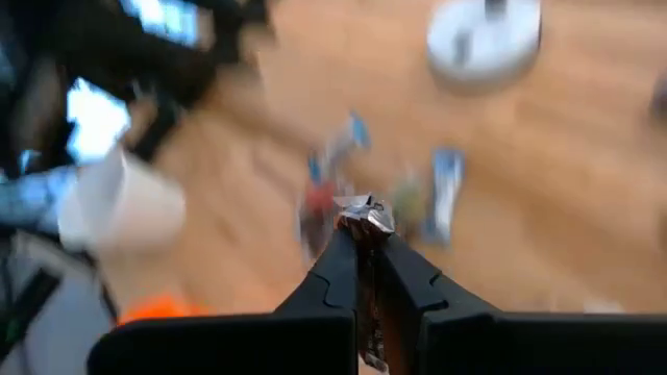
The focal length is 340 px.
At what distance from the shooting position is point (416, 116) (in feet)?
1.380

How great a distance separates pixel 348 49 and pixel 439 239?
1.057 feet

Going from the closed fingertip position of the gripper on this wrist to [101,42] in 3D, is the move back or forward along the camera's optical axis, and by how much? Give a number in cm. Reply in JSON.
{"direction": "forward", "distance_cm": 3.8}

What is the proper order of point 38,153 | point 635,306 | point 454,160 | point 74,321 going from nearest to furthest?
point 38,153, point 635,306, point 454,160, point 74,321

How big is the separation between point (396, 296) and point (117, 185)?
57.1cm

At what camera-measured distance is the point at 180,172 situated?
0.594 m

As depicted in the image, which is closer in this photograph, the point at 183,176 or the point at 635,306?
the point at 635,306

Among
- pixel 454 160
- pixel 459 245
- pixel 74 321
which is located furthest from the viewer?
pixel 74 321

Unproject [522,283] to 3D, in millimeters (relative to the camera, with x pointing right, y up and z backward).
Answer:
(167, -89, -307)

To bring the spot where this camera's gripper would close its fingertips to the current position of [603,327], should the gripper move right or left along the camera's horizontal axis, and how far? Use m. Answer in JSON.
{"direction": "right", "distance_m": 0.017}

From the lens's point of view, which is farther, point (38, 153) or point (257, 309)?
point (257, 309)

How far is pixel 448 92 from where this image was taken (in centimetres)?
41.2

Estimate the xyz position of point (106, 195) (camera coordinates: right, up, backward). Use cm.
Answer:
(-36.1, -1.3, -51.9)

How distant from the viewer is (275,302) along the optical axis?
41.6cm

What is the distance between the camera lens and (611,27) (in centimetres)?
35.1

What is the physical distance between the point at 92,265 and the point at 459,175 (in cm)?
64.3

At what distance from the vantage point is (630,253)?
28.0 cm

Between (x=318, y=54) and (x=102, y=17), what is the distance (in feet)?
1.392

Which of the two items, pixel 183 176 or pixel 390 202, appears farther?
pixel 183 176

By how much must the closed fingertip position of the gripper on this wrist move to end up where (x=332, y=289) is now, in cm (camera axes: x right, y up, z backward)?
(-1.2, -0.2, 4.1)

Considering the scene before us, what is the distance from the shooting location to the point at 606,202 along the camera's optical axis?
0.985 feet

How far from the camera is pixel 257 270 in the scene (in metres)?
0.446

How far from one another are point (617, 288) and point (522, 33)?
26.5 centimetres

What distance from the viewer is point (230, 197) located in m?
0.516

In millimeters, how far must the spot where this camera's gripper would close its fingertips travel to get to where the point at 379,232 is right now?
14

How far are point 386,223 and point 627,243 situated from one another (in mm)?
297

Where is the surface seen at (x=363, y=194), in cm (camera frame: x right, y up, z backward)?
(2.9, -0.9, -41.5)
